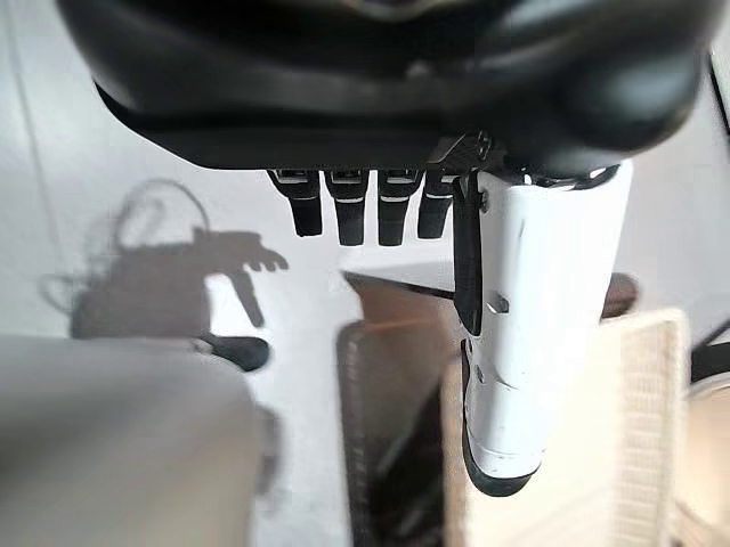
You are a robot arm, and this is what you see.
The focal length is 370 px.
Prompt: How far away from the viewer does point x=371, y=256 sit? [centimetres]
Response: 72 cm

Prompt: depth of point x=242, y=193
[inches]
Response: 25 in

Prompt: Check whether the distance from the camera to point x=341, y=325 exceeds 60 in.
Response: no

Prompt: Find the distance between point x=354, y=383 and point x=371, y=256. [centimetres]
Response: 24 cm

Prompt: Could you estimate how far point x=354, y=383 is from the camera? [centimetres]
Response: 67 cm

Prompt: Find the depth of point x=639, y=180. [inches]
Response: 47 in

